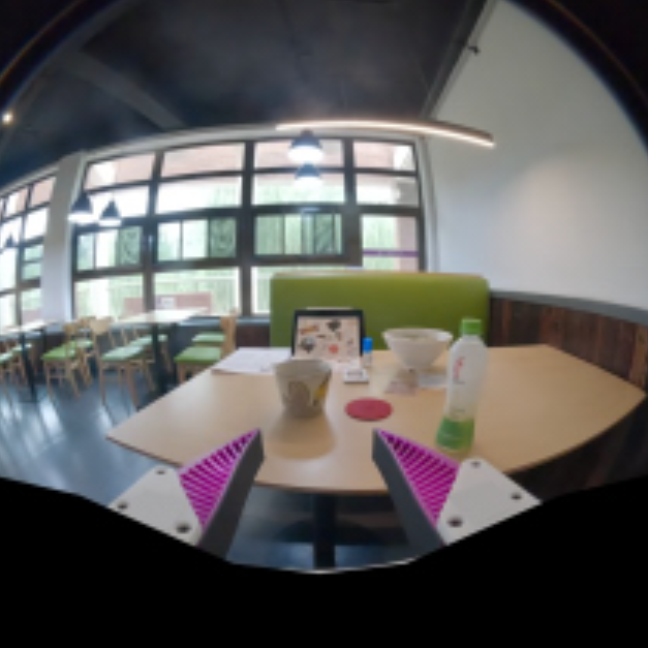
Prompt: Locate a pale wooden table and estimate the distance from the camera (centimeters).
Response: (x=531, y=401), 43.2 centimetres

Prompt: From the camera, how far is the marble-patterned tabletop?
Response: I'd need a view that shows the marble-patterned tabletop, and this one doesn't.

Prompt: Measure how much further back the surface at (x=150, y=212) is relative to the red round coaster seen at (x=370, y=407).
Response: Approximately 235.0 centimetres.

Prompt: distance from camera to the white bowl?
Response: I'd say 64.6 centimetres.

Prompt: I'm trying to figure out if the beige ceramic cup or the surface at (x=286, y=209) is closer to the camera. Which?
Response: The beige ceramic cup is nearer.

